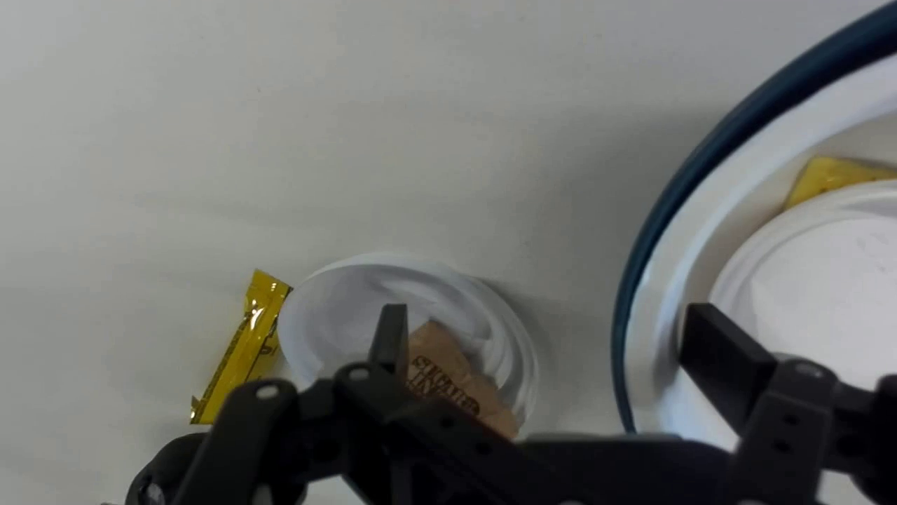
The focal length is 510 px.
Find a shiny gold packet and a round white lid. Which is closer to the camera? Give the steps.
Shiny gold packet: at (247, 352), depth ≈ 26.1 cm
Round white lid: at (827, 273), depth ≈ 17.1 cm
Comparison: 17.1 < 26.1
Closer to the camera: round white lid
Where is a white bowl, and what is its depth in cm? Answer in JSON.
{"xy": [665, 273], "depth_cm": 14.9}
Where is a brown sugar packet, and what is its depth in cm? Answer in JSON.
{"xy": [455, 371], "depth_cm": 22.3}
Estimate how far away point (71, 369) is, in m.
0.326
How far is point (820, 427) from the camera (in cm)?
8.9
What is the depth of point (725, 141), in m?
0.135
